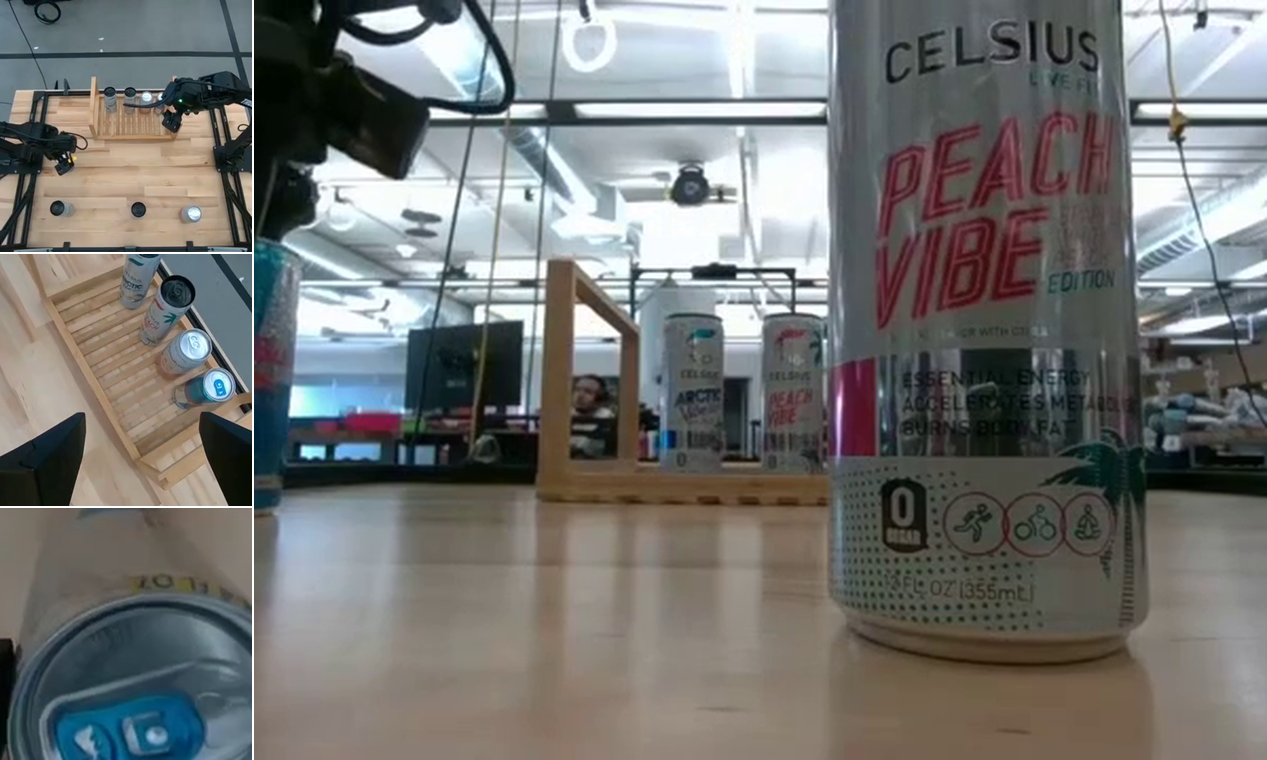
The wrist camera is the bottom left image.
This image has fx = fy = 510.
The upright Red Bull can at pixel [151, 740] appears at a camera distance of 8.4 cm.
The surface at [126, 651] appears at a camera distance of 8.5 cm.
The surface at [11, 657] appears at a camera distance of 10.1 cm.
